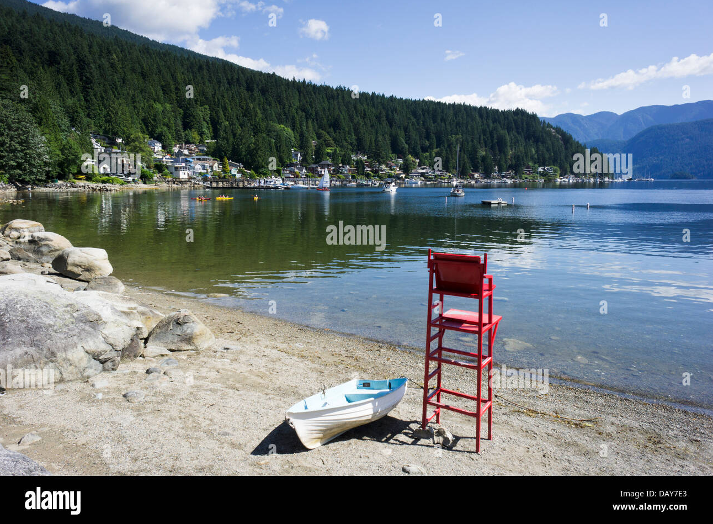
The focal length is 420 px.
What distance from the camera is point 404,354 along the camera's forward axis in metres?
13.1

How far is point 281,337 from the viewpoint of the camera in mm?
14199

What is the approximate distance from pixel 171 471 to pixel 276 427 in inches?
80.4

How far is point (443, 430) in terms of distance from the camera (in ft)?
25.7

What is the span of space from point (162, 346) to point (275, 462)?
6.61m

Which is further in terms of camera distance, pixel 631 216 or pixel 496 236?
pixel 631 216

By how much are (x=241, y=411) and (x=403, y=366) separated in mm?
4974

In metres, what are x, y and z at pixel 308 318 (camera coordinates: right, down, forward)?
(-1.92, 2.27, 16.90)

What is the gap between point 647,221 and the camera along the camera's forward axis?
6657 centimetres

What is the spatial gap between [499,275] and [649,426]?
17.5 metres

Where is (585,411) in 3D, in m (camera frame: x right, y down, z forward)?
(5.25, 3.42, 9.66)

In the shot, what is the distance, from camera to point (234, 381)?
33.3 ft

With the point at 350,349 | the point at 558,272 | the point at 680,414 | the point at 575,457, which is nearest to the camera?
the point at 575,457

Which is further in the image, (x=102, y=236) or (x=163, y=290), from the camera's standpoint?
(x=102, y=236)

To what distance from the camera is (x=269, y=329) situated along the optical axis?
15.1m

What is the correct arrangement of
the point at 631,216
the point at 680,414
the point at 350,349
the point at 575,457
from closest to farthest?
the point at 575,457 < the point at 680,414 < the point at 350,349 < the point at 631,216

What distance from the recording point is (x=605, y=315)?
18078 millimetres

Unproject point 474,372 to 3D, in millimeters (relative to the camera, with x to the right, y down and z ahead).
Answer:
(3407, 3179, 12099)

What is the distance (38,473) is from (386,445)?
5122 millimetres

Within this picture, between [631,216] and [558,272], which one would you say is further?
[631,216]

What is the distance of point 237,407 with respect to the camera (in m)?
8.76

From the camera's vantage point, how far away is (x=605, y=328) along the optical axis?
16248 mm

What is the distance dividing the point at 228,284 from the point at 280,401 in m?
14.2
